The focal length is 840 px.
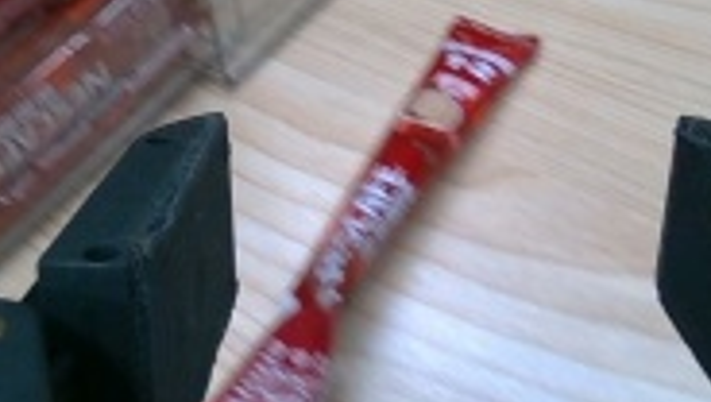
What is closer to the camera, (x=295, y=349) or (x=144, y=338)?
(x=144, y=338)

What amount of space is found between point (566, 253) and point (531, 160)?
0.098ft

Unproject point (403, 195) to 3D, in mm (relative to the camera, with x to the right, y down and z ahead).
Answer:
(11, -2, 193)

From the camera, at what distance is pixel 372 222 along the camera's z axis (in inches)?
7.28

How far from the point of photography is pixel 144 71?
0.219m

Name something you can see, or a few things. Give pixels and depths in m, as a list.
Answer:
- sachet (384, 218): 0.187 m

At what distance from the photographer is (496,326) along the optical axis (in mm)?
187

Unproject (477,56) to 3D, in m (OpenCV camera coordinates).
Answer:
(0.034, -0.040, 0.228)

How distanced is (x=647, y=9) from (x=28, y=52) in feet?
0.573

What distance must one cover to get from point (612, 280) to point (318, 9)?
12.4 centimetres

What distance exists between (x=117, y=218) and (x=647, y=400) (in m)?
0.131

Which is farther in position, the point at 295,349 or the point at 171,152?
the point at 295,349

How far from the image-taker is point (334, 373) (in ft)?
0.603

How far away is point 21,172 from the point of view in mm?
199

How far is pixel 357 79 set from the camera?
23.9 cm

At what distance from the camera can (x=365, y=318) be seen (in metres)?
0.191

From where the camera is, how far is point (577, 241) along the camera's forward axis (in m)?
0.199
